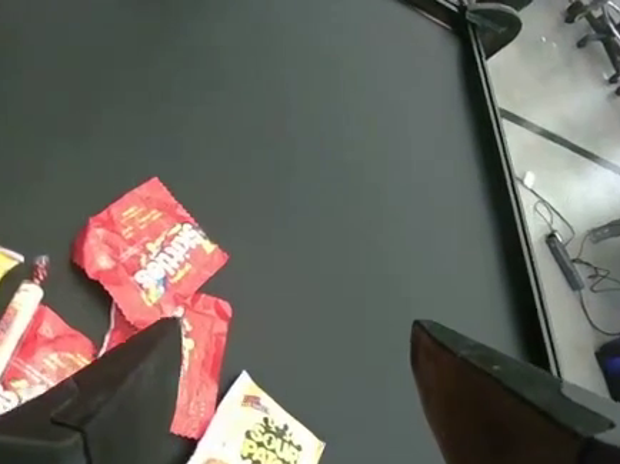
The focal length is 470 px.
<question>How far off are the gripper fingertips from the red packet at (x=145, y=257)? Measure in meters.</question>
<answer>0.179 m.</answer>
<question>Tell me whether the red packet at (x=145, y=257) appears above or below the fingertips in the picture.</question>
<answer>Above.</answer>
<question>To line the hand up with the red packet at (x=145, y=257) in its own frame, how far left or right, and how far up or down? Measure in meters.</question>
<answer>0.076 m to the left, then 0.039 m down.</answer>
